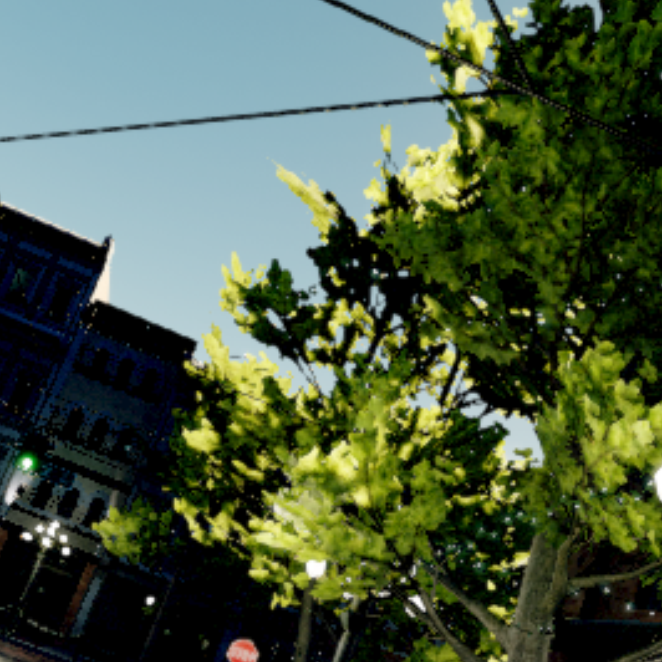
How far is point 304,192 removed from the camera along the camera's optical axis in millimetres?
14505

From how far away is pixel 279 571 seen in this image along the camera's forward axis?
11.6 metres

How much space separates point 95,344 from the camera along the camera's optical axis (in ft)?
96.0

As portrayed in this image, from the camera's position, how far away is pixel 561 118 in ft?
19.4

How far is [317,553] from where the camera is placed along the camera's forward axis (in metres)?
6.99

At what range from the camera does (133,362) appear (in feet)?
97.1

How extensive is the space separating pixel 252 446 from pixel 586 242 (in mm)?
6630

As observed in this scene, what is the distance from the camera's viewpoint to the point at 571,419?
16.8 ft

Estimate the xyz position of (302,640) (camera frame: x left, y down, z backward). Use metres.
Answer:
(0.41, 4.63, -11.29)

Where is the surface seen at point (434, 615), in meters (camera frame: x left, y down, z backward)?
(-0.82, 2.28, -6.18)

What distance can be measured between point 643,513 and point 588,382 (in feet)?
2.88

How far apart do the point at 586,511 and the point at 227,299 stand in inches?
383

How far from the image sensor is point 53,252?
97.8 feet

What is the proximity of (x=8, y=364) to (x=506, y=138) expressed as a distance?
81.8 feet

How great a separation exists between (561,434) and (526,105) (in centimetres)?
223

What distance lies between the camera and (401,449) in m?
12.3

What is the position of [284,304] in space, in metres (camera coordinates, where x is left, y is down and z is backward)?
(0.73, -0.30, -12.00)

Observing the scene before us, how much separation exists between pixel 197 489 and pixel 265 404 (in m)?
2.08

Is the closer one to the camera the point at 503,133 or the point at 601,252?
the point at 601,252
